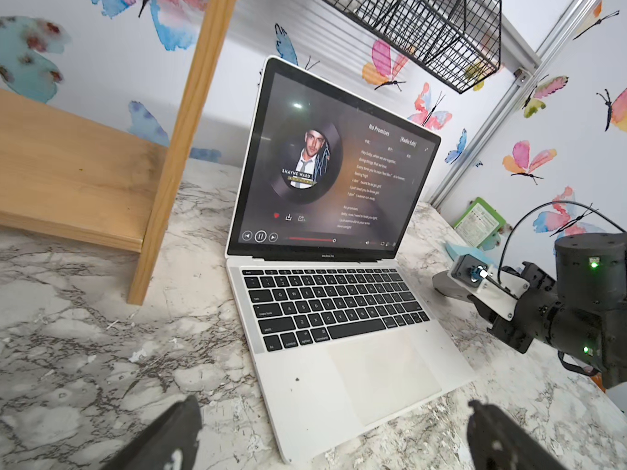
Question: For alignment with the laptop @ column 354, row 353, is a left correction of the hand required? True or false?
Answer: False

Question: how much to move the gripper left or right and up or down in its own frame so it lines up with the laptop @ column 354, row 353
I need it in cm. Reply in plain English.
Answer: In the gripper's frame, pointing the fingers straight at the laptop @ column 354, row 353 calls for a shift of 2.5 cm right and 17.4 cm down.

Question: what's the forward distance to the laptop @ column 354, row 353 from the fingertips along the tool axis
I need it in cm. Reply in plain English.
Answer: Depth-wise, along the approach, the laptop @ column 354, row 353 lies in front of the fingers by 19.7 cm.

